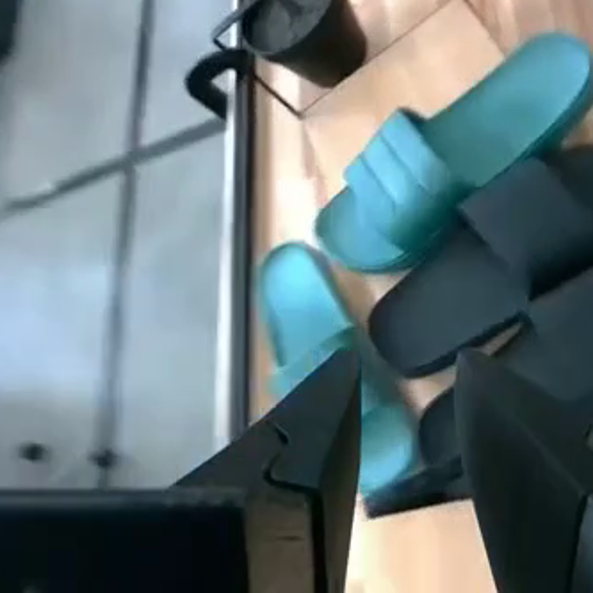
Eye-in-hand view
Does the wide strap at (406, 189) stay within the width that fits between gripper fingers opened to 4 centimetres?
Options: Yes | No

No

With respect to the wide strap at (406, 189), what is the relative position of the black slide at (558, 216) along the camera's left/right, up/down and forward/back axes?
Options: right: 9.6 centimetres, down: 2.8 centimetres, back: 6.8 centimetres | right: 9.6 centimetres, up: 2.8 centimetres, back: 6.8 centimetres | left: 9.6 centimetres, up: 2.8 centimetres, back: 6.8 centimetres | left: 9.6 centimetres, down: 2.8 centimetres, back: 6.8 centimetres

right: 9.6 centimetres, down: 2.8 centimetres, back: 6.8 centimetres

which way does the black slide at (558, 216) need to move to get to the teal slide at (435, 157)? left or right?
Options: right | left

left

